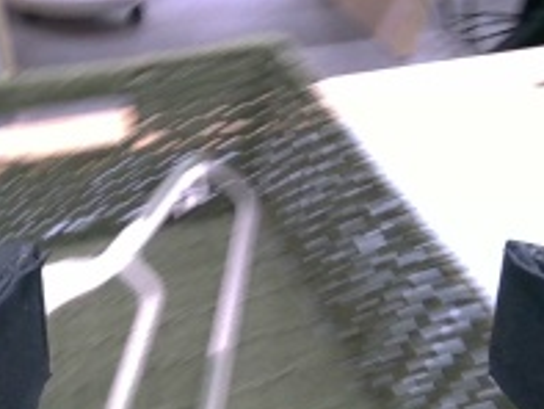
- Is distance camera to the point at [225, 288] smaller than 0.6m?
- yes
- Is distance camera to the point at [26, 139] smaller than 0.2m?
- no
- Is distance camera to the point at [390, 78] smaller than 0.4m?
- no
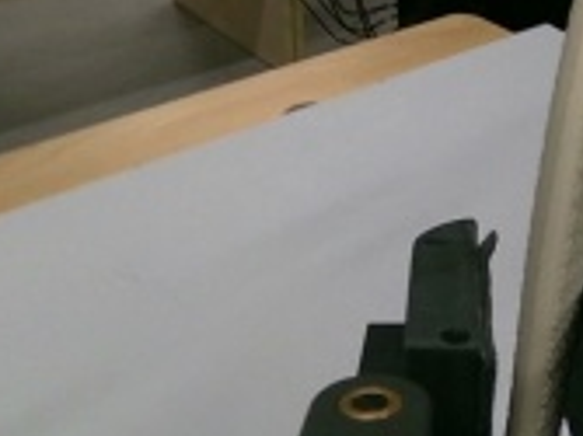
- Is distance camera to the point at [148, 347] smaller than 0.2m?
- no
- Is distance camera to the point at [326, 301] smaller than 0.2m?
- no
- Is distance camera to the point at [480, 12] smaller than 2m?
- yes
